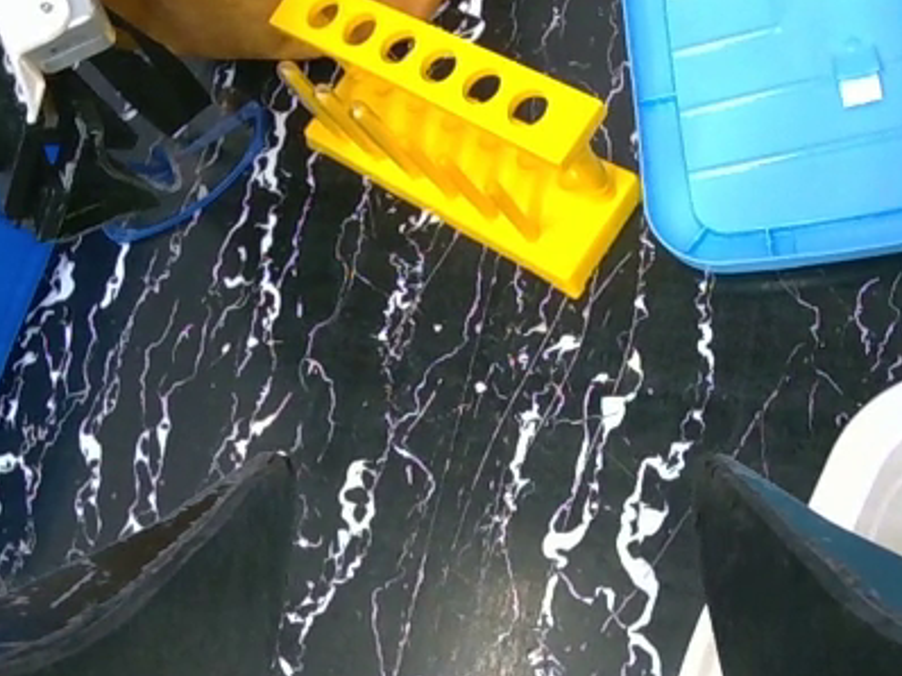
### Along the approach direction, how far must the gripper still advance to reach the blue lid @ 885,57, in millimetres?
About 348 millimetres, forward only.

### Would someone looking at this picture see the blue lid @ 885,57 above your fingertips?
Yes.

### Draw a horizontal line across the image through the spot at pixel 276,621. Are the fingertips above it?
Yes.

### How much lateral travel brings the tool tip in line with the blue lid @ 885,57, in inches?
8.1 inches to the right, approximately.

